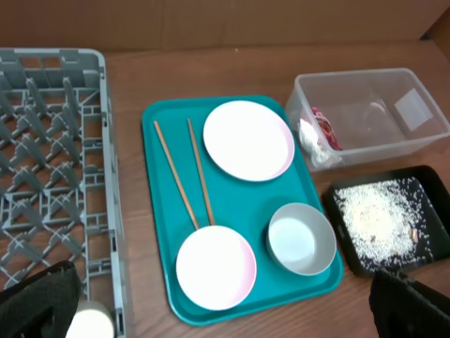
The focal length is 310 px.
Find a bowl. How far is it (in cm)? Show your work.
Location: (301, 235)
Edge pixels: (270, 223), (334, 255)
Size in the image = sqrt((334 - 270)^2 + (255 - 223)^2) = 72 px
True size: about 11.7 cm
Distance from the camera = focal length * true size / size in the image = 310 * 11.7 / 72 = 50.4 cm
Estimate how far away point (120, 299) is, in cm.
35.1
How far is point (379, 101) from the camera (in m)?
0.755
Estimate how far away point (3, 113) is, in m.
0.520
